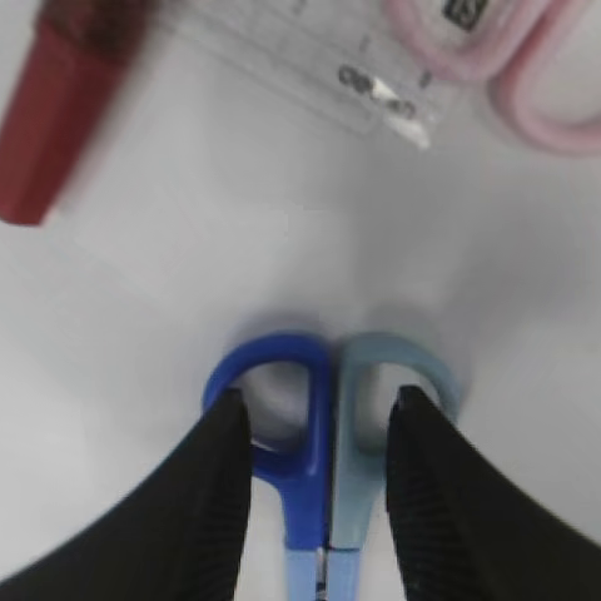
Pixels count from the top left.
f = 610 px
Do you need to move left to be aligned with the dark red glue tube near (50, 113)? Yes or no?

yes

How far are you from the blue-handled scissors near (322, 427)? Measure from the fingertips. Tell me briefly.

The Euclidean distance from the gripper fingertips to the blue-handled scissors near (322, 427) is 7 millimeters.

